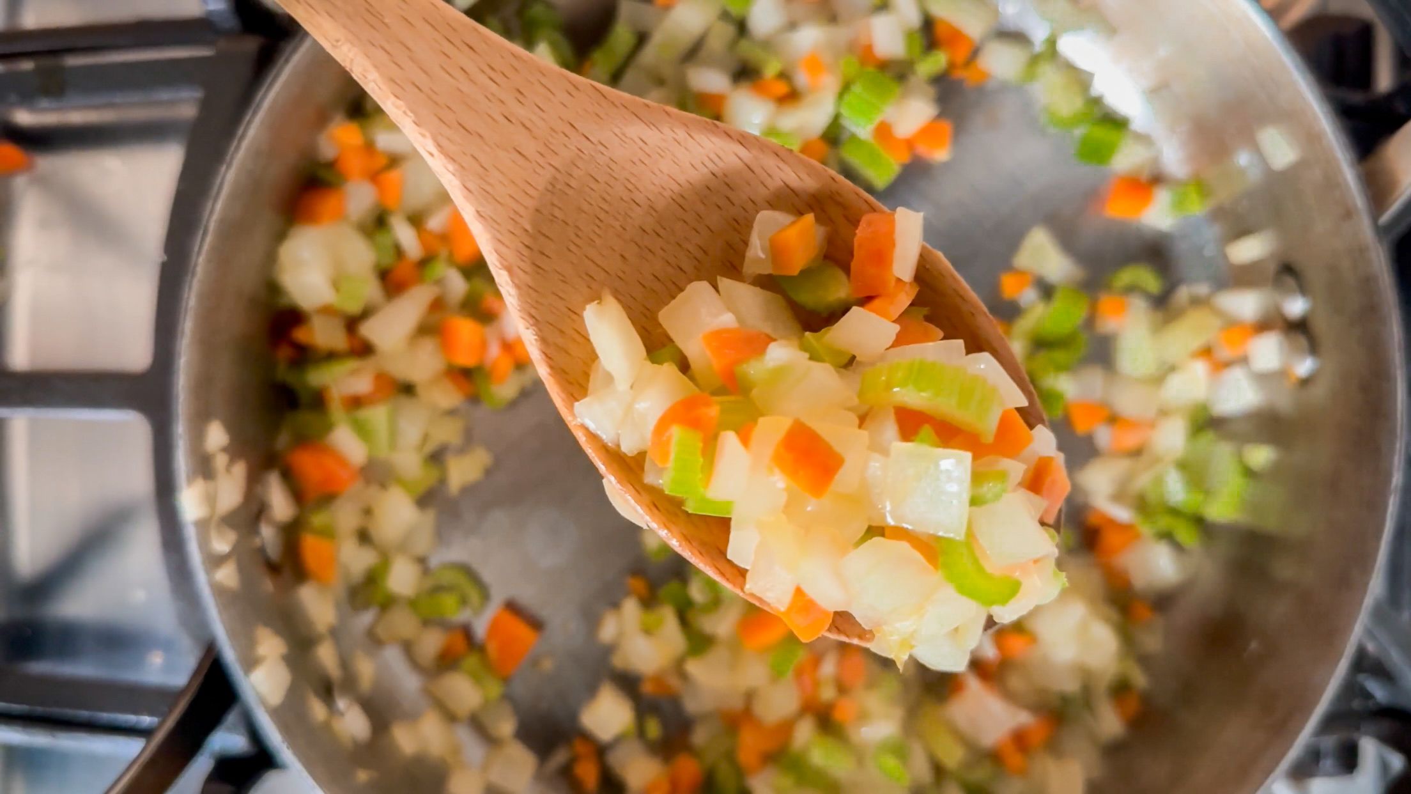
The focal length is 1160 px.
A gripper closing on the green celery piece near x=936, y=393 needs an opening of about 0.7 centimetres.
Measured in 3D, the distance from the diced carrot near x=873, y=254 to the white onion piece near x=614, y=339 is 3.9 centimetres.
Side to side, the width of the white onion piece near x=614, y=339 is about 0.7 centimetres.
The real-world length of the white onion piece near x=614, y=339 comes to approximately 1.3 centimetres.
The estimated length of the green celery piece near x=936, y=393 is 1.9 centimetres.
